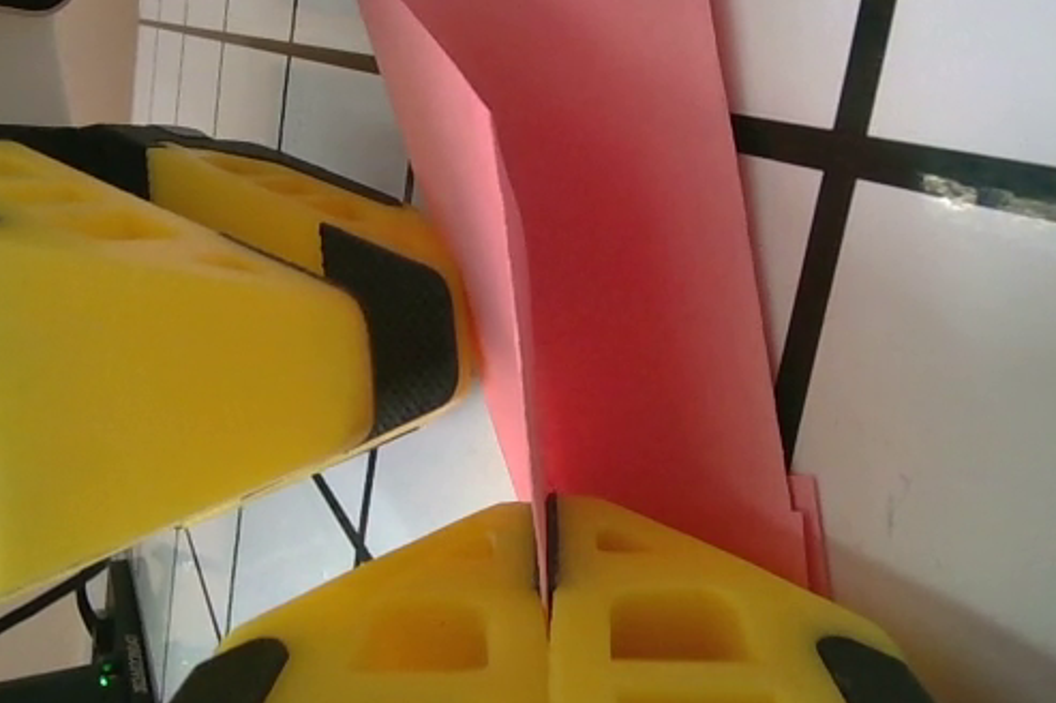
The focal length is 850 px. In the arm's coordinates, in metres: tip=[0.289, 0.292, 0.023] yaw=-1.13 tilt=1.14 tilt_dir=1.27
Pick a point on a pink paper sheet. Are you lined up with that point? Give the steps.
Pink paper sheet: pixel (547, 43)
Going straight down, the gripper lands at: (650, 536)
Gap right in the picture ~ -0.009 m
Gap up in the picture ~ 0.065 m
Picture right, in the arm's axes = (cos(yaw), sin(yaw)) = (cos(-1.13), sin(-1.13)) = (0.427, -0.904)
Picture up, in the arm's axes = (-sin(yaw), cos(yaw)) = (0.904, 0.427)
Move = gap right * picture right + gap up * picture up = -0.009 * (0.427, -0.904) + 0.065 * (0.904, 0.427) = (0.055, 0.036) m
Goal = tip + move = (0.289, 0.292) + (0.055, 0.036) = (0.344, 0.328) m
Length of the move = sqrt(0.055**2 + 0.036**2) = 0.066 m
Lined up (within 0.02 m)? 0.066 >= 0.02, so no
